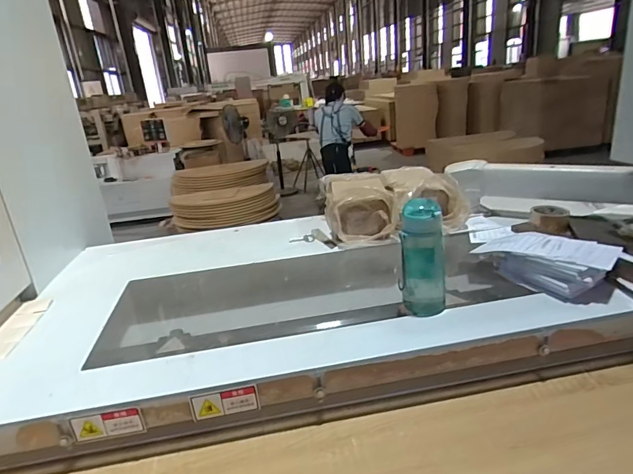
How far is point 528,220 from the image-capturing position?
105.2 centimetres

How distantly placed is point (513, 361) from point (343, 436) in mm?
315

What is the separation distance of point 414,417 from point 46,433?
20.98 inches

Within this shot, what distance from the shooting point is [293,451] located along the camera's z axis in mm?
623

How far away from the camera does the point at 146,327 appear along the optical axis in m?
0.91

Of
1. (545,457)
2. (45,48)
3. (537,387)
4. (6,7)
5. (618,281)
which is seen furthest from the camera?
(45,48)

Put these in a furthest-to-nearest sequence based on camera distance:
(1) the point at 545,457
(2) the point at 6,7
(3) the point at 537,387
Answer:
(2) the point at 6,7 → (3) the point at 537,387 → (1) the point at 545,457

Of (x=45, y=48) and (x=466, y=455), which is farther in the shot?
(x=45, y=48)

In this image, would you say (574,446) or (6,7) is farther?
(6,7)

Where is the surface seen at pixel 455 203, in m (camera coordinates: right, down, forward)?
(0.346, -0.083, 1.066)

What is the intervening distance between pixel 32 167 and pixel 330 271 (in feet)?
2.55

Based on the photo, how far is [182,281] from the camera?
956mm

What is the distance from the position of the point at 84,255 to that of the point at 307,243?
0.60 metres

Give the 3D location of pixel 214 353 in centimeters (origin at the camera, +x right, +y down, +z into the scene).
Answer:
(-17.3, 19.7, 72.4)

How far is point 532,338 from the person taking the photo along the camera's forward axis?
0.70 meters

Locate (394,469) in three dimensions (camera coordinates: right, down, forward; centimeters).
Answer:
(10.5, 31.6, 58.1)

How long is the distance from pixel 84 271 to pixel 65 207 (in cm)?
24.2

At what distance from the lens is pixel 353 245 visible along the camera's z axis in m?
1.05

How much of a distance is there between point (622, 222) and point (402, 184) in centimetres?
50.4

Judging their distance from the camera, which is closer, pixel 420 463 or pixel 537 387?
pixel 420 463

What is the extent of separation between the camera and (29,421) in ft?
2.00

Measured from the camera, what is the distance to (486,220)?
1117 millimetres

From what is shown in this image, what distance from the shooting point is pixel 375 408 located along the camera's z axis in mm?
689
